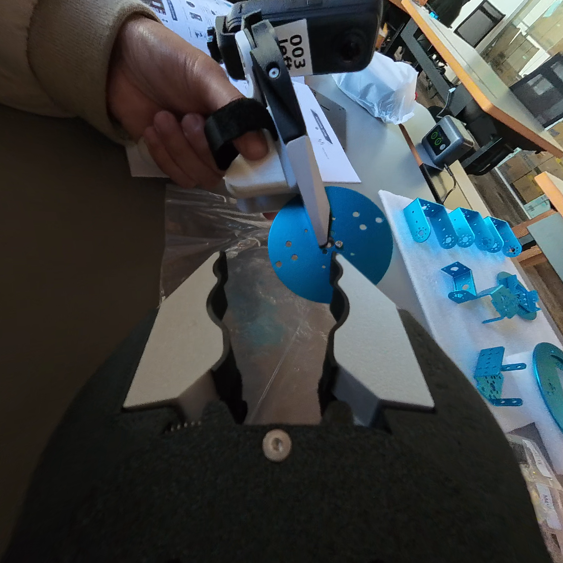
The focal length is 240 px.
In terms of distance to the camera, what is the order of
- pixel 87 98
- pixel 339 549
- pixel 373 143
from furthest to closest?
pixel 373 143, pixel 87 98, pixel 339 549

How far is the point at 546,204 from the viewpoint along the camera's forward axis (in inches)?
116.69

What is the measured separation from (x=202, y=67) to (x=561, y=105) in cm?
246.7

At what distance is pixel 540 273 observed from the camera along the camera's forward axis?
2368 mm

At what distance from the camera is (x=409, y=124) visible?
1.734ft

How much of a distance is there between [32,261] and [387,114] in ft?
1.82

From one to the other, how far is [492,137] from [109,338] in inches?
76.95

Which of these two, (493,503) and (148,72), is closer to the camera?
(493,503)

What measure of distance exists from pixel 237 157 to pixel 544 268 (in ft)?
11.44

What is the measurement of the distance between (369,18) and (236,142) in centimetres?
13.1

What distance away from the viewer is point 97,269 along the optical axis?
0.533ft

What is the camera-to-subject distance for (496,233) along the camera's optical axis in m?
0.39

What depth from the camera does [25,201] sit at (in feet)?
0.53

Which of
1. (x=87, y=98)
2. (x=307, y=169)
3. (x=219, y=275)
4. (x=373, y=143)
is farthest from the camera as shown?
(x=373, y=143)

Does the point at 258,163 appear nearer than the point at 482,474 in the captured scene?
No

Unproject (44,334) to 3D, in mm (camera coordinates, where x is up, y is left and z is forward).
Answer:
(-30, 134, 137)

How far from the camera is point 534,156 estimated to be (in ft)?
10.20

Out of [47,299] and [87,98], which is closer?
[47,299]

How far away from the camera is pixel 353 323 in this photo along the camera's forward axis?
0.09 metres

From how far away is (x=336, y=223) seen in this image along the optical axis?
0.16 metres

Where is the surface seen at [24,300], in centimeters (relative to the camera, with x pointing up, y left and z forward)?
(-1.1, 15.0, 14.0)

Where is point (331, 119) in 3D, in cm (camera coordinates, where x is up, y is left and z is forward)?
(26.5, -8.1, 39.1)

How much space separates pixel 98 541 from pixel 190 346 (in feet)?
0.14
